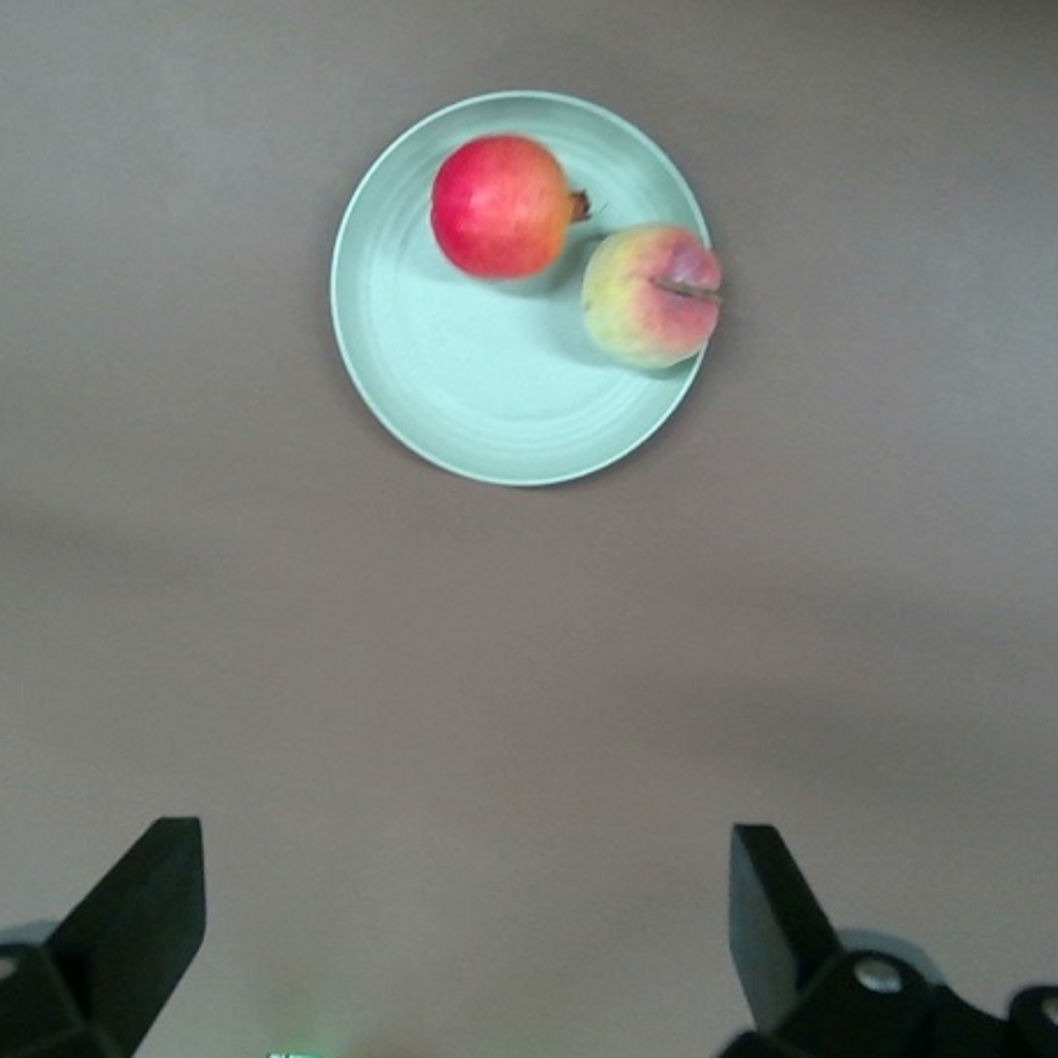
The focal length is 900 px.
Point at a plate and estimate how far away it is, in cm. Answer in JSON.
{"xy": [485, 373], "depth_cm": 55.9}
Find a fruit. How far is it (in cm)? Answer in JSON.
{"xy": [505, 207], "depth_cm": 44.1}
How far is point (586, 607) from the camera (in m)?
0.592
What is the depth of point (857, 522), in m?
0.573
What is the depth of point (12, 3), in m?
0.527
